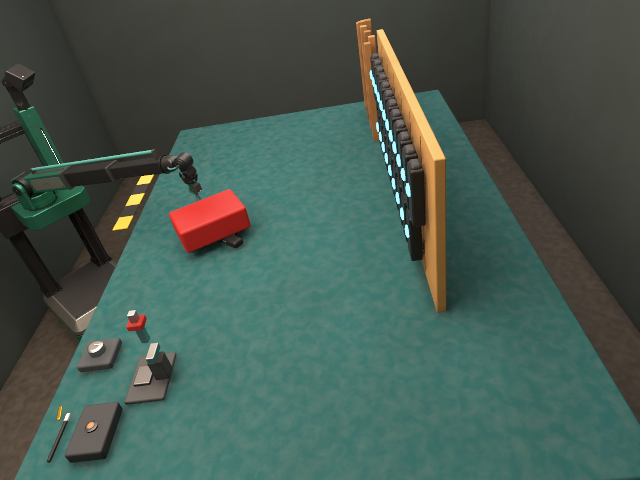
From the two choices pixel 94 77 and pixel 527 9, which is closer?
pixel 527 9

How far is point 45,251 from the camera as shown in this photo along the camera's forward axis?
3.451 meters

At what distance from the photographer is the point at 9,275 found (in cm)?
306.6

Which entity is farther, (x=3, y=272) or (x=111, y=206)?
(x=111, y=206)

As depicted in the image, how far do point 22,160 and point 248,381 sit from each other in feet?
8.659

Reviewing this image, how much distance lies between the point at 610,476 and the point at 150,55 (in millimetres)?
4283

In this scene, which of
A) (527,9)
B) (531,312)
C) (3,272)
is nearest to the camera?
(531,312)

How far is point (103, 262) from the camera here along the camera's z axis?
3.274m

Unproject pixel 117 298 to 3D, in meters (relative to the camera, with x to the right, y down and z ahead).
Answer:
(-0.868, 0.251, 2.123)

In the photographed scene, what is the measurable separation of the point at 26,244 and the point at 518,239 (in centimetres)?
266.8

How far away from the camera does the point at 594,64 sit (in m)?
2.572

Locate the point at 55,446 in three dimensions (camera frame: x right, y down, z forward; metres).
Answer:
(-0.836, 0.653, 1.565)

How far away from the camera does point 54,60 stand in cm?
389.4

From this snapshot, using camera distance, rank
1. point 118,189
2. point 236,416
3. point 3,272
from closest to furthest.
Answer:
point 236,416 → point 3,272 → point 118,189

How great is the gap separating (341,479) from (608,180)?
2.142 metres

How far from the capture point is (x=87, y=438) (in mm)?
1528

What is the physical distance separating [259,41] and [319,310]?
305.7 centimetres

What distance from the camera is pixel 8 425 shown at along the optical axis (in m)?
2.655

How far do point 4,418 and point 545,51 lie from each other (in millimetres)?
3847

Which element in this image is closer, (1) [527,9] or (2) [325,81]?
(1) [527,9]

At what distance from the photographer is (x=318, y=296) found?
193.8 centimetres

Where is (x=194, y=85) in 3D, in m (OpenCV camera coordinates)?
(-1.113, -1.370, 4.391)

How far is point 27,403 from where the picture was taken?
275.7 centimetres
